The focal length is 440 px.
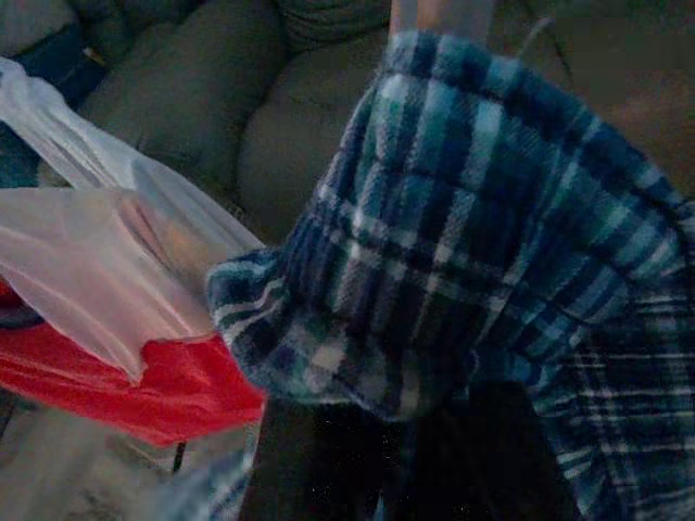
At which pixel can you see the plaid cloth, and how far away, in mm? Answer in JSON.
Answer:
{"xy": [457, 239], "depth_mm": 62}

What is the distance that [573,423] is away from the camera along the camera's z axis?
95 mm

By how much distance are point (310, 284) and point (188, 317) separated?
1.191 ft

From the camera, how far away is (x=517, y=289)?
68mm

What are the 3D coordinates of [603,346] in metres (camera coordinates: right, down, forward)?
(0.054, 0.018, 0.092)

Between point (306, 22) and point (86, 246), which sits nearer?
point (86, 246)

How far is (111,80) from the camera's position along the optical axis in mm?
899

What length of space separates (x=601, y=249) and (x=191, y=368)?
436 millimetres

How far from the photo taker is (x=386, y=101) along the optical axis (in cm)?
6.1

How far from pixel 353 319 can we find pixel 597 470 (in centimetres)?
7.7

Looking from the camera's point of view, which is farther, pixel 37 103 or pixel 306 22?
pixel 306 22

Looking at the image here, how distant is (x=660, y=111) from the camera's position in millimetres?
579

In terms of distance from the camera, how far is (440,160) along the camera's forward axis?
60mm

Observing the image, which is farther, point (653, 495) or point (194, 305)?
point (194, 305)

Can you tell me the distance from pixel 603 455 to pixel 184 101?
2.572 ft

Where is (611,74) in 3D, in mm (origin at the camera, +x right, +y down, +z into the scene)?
(355, -249, 584)

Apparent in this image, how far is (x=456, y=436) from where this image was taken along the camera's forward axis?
0.203 feet

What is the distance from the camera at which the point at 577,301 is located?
7.6cm
